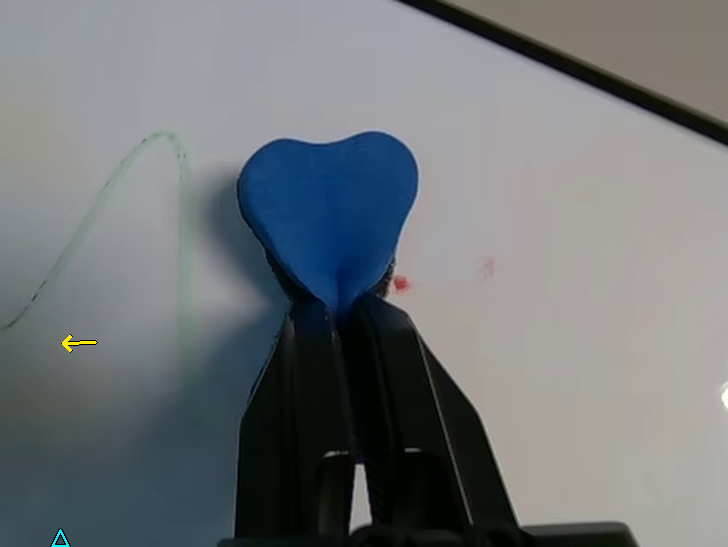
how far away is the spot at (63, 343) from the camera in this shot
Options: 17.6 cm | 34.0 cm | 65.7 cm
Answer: 17.6 cm
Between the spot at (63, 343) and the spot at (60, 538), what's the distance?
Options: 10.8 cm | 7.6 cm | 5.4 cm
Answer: 5.4 cm
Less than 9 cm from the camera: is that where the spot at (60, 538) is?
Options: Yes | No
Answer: No
